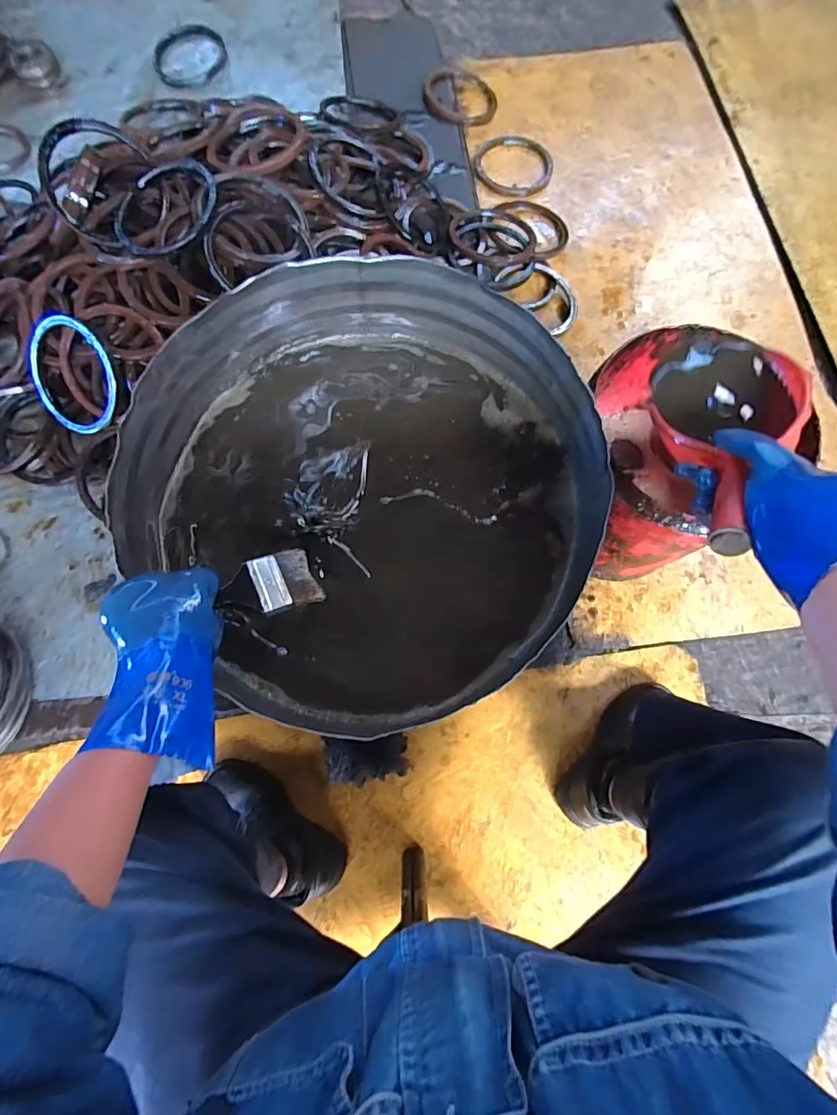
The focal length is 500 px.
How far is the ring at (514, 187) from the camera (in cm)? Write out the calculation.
Opposite edges: (471, 166), (553, 166)
Physical size ≈ 21.1 cm
Apparent size = 553 - 471 = 82 px
Depth = focal length · physical size / apparent size = 500 · 21.1 / 82 = 128.7 cm
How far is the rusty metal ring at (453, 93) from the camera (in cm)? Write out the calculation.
Opposite edges: (422, 99), (497, 99)
Physical size ≈ 20.0 cm
Apparent size = 497 - 422 = 75 px
Depth = focal length · physical size / apparent size = 500 · 20.0 / 75 = 133.3 cm
